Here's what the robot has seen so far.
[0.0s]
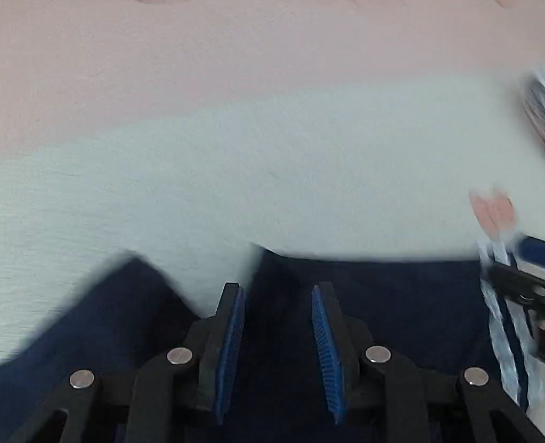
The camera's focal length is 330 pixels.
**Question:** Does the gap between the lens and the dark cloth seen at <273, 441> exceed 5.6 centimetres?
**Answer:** Yep.

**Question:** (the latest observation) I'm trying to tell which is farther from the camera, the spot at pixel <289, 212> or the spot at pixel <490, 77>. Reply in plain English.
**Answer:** Comparing the spot at pixel <490, 77> and the spot at pixel <289, 212>, the more distant object is the spot at pixel <490, 77>.

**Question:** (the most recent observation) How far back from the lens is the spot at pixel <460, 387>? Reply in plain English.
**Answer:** The spot at pixel <460, 387> lies at roughly 6.5 centimetres from the camera.

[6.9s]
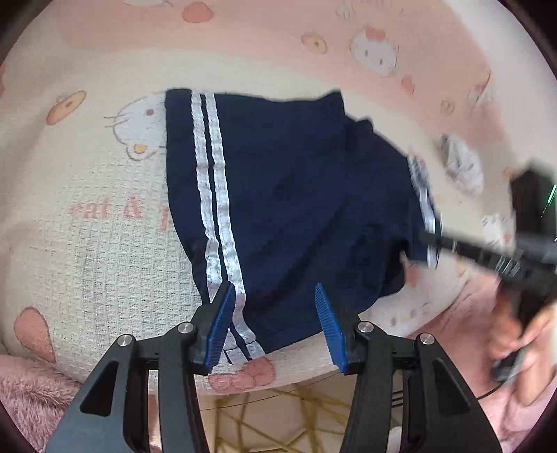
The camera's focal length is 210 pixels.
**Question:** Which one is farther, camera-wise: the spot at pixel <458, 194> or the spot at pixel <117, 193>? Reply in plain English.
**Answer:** Of the two, the spot at pixel <458, 194> and the spot at pixel <117, 193>, the farther is the spot at pixel <458, 194>.

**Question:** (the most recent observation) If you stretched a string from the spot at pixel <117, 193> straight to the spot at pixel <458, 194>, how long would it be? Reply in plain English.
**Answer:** Measured point to point, the spot at pixel <117, 193> and the spot at pixel <458, 194> are 67.7 centimetres apart.

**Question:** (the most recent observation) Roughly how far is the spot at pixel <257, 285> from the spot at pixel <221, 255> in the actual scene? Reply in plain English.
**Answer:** The spot at pixel <221, 255> lies at a distance from the spot at pixel <257, 285> of about 3.4 centimetres.

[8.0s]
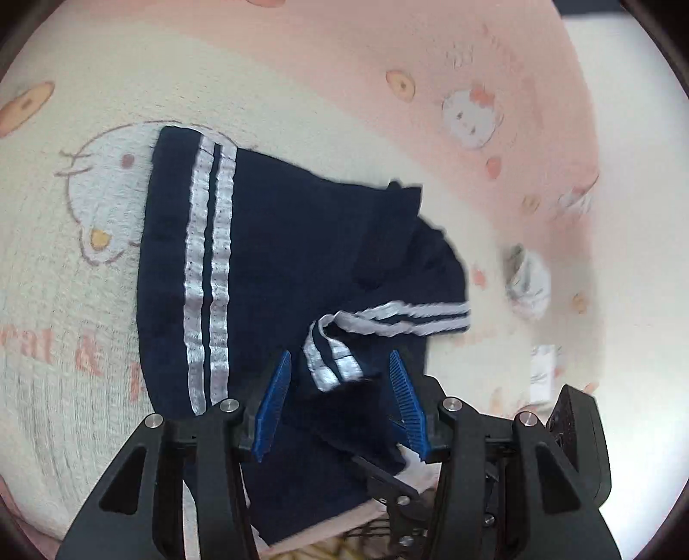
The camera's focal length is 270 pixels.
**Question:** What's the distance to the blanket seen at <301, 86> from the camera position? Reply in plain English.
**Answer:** The distance between the camera and the blanket seen at <301, 86> comes out to 20.1 centimetres.

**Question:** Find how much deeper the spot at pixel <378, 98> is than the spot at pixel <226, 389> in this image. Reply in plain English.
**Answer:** The additional distance from the camera to the spot at pixel <378, 98>, beyond the spot at pixel <226, 389>, is 16.3 centimetres.

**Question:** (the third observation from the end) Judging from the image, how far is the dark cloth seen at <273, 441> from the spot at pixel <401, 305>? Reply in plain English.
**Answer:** Going straight from the dark cloth seen at <273, 441> to the spot at pixel <401, 305> covers 9.8 centimetres.

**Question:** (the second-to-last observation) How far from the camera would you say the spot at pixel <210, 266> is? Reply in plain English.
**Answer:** The estimated depth of the spot at pixel <210, 266> from the camera is 14.8 centimetres.

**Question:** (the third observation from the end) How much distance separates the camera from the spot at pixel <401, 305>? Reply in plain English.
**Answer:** From where the picture was taken, the spot at pixel <401, 305> is about 16.4 centimetres away.

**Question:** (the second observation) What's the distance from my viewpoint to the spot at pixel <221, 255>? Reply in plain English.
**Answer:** The z-distance from the camera to the spot at pixel <221, 255> is 15.4 centimetres.

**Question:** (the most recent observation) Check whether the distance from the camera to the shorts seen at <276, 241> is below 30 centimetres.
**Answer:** Yep.

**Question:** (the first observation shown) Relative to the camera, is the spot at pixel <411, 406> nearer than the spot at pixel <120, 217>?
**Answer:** Yep.

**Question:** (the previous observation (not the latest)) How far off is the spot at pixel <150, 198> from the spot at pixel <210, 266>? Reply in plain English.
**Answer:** The straight-line distance between the spot at pixel <210, 266> and the spot at pixel <150, 198> is 7.9 centimetres.

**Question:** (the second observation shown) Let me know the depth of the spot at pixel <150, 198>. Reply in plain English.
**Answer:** Measured from the camera, the spot at pixel <150, 198> is 15.6 centimetres away.

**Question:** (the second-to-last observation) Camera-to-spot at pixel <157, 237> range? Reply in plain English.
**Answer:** The estimated depth of the spot at pixel <157, 237> from the camera is 14.9 centimetres.

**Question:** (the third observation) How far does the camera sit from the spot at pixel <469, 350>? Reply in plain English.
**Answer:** The distance from the camera to the spot at pixel <469, 350> is 29.3 centimetres.

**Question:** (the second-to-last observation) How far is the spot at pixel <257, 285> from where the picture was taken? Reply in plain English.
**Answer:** The distance between the lens and the spot at pixel <257, 285> is 15.3 centimetres.

